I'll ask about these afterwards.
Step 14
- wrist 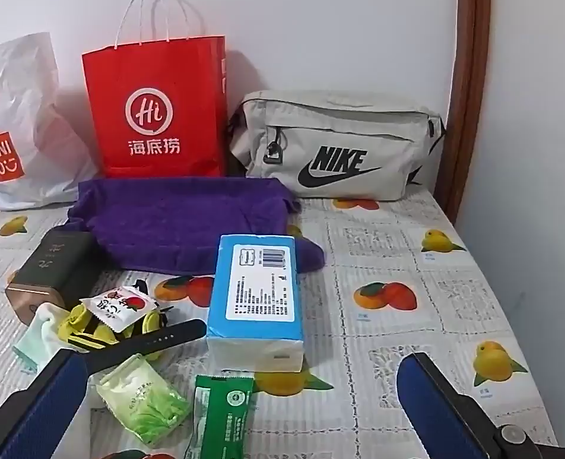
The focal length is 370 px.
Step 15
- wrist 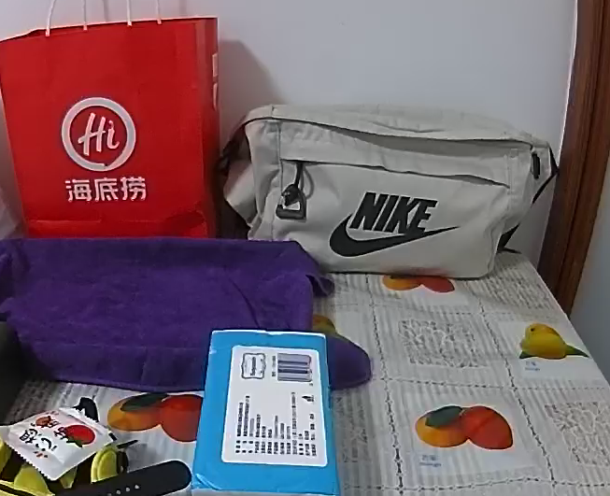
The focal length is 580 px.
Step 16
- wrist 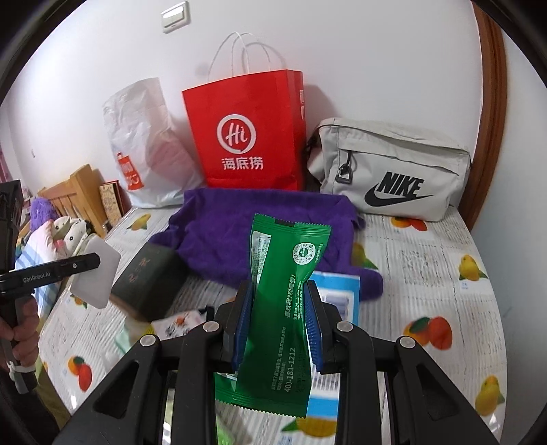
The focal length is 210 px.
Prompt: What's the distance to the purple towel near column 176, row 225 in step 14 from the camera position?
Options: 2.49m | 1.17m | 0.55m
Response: 0.55m

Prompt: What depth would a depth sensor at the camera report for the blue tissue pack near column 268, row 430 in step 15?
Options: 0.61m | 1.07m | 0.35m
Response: 0.35m

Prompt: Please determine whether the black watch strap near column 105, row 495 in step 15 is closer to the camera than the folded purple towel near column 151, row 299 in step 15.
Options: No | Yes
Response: Yes

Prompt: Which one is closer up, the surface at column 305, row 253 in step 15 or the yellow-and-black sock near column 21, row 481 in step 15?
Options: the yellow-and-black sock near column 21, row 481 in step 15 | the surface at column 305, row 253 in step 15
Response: the yellow-and-black sock near column 21, row 481 in step 15

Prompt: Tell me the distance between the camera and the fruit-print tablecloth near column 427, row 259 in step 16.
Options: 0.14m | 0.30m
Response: 0.30m

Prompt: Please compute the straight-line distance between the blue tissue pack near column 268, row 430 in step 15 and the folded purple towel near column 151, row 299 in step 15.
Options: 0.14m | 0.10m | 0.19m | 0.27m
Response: 0.27m

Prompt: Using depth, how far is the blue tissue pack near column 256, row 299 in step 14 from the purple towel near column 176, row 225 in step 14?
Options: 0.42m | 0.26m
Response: 0.26m

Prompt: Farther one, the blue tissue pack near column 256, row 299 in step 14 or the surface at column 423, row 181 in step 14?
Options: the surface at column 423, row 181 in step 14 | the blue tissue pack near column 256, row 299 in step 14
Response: the surface at column 423, row 181 in step 14

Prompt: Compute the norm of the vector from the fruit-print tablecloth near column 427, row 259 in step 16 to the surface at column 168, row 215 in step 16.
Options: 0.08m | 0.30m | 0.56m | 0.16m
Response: 0.56m

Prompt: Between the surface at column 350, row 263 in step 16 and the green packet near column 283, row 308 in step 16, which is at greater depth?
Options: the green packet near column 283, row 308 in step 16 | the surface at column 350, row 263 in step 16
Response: the surface at column 350, row 263 in step 16

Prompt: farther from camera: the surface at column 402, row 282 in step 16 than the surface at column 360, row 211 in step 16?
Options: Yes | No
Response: No

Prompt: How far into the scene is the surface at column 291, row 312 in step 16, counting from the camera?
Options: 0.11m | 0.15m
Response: 0.11m

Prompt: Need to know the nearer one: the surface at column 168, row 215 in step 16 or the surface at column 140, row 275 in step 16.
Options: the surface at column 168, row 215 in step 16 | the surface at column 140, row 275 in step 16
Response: the surface at column 140, row 275 in step 16

